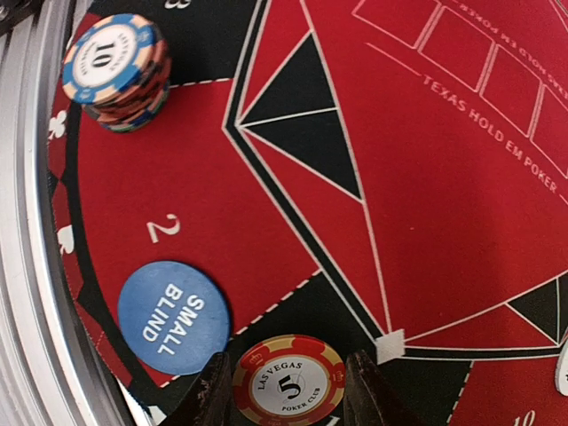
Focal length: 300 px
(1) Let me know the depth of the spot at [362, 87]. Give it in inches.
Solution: About 4.7 in
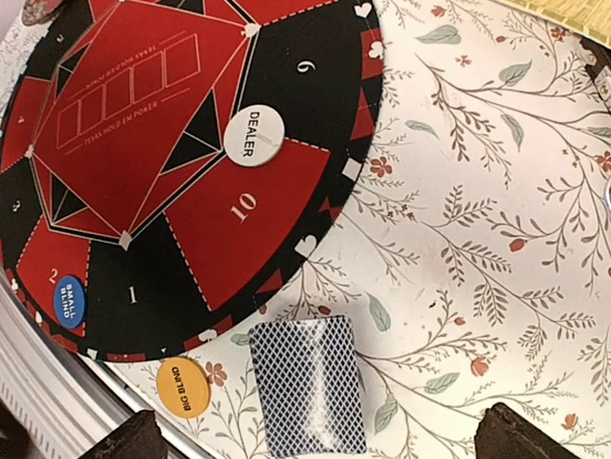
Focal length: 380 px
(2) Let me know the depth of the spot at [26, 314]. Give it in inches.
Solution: About 12.7 in
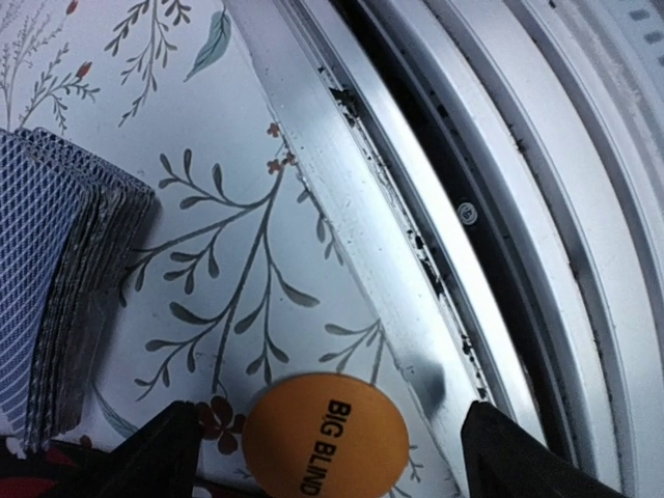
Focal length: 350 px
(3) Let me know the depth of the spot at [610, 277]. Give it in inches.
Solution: About 3.5 in
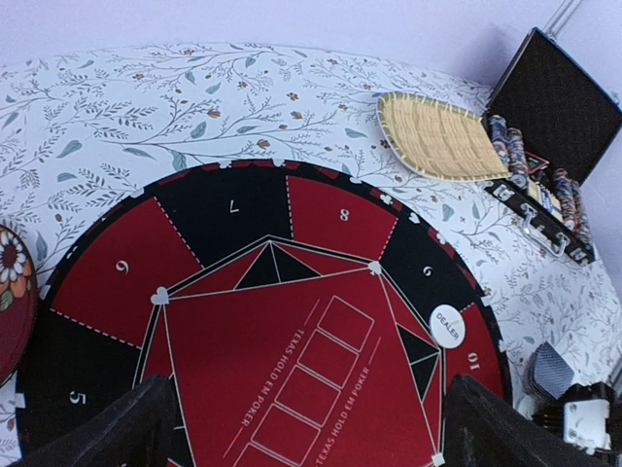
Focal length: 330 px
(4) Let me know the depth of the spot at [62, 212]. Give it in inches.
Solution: About 9.9 in
